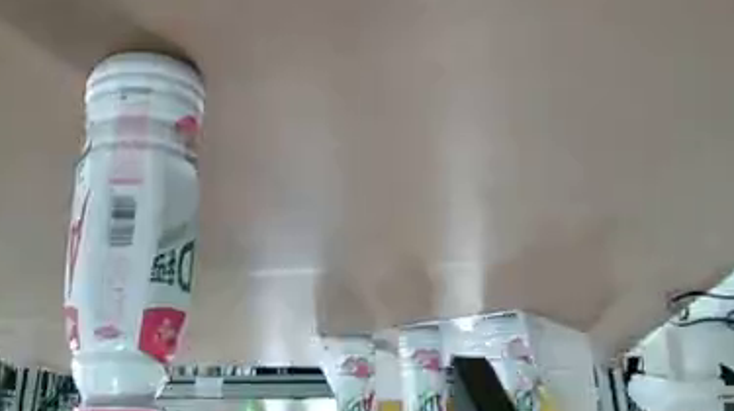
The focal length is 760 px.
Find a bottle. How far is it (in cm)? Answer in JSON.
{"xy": [130, 247], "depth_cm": 36.2}
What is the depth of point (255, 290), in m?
0.926
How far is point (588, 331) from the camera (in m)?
1.151
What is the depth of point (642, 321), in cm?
108.4
